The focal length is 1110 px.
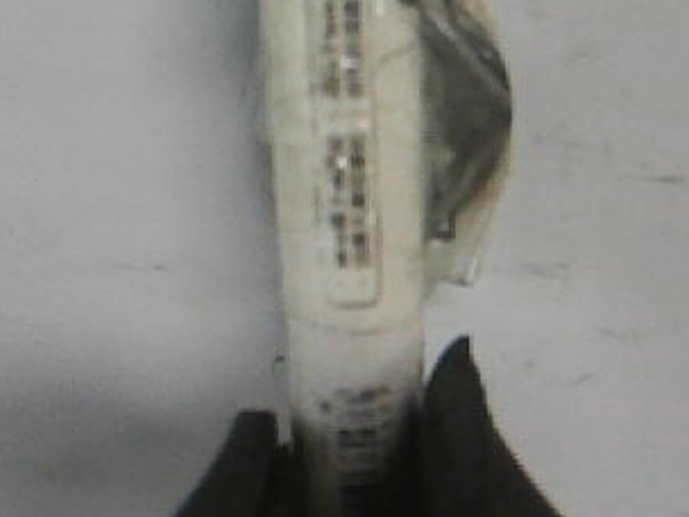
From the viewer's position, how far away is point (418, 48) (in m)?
0.114

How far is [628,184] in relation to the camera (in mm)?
137

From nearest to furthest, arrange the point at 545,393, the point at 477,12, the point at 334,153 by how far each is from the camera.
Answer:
the point at 334,153, the point at 477,12, the point at 545,393

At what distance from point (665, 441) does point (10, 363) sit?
0.317 feet

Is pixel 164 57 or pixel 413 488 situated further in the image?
pixel 164 57

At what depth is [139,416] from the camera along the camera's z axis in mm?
170

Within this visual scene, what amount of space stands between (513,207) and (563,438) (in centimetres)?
3.6

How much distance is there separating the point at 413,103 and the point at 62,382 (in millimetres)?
82

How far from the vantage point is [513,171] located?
0.140 m

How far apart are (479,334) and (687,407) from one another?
29 mm

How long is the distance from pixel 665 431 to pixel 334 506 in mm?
55

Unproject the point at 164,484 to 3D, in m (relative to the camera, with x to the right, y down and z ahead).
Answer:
(-0.028, 0.035, 0.174)

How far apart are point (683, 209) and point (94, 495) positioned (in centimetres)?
10.2

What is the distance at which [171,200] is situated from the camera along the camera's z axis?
15.2cm

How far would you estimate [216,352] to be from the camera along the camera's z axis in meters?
0.161

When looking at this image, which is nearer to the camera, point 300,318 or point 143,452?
point 300,318

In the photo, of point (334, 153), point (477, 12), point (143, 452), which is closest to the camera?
point (334, 153)

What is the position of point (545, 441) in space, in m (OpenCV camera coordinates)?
(0.028, 0.026, 0.156)

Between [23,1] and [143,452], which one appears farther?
[143,452]

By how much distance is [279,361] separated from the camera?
163 millimetres

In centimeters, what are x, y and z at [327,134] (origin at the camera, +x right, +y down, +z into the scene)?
(-0.2, -1.2, 11.1)

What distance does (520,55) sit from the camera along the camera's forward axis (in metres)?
0.133

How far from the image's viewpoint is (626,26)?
5.06 inches
